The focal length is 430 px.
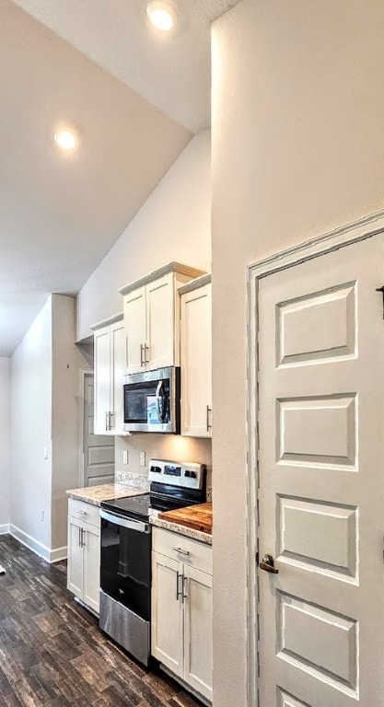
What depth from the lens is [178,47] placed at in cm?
236

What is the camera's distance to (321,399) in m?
1.56

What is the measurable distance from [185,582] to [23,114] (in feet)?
10.2

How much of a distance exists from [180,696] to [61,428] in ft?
9.66

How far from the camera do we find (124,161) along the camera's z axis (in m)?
3.37

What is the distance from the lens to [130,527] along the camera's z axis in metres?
2.77

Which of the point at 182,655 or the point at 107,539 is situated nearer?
the point at 182,655

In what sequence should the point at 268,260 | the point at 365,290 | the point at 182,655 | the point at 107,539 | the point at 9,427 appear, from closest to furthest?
1. the point at 365,290
2. the point at 268,260
3. the point at 182,655
4. the point at 107,539
5. the point at 9,427

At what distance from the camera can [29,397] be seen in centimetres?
536

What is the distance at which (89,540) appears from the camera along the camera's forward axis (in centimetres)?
330

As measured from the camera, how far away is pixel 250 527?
1799mm

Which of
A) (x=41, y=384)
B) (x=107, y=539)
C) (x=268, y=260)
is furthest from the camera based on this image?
(x=41, y=384)

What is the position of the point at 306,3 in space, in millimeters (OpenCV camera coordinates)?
(458, -1406, 1710)

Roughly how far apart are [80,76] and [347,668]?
3.36 m

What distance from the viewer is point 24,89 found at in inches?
108

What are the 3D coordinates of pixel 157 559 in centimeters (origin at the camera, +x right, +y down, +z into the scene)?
(-20, 122, 254)

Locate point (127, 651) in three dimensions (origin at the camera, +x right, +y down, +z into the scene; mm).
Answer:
(-423, 1956, 2799)

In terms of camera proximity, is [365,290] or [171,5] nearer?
[365,290]

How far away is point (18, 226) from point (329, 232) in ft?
9.91

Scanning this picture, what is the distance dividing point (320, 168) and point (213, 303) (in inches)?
29.1

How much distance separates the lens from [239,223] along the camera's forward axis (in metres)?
1.94

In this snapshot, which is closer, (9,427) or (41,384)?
(41,384)

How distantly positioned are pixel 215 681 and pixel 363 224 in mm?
2021
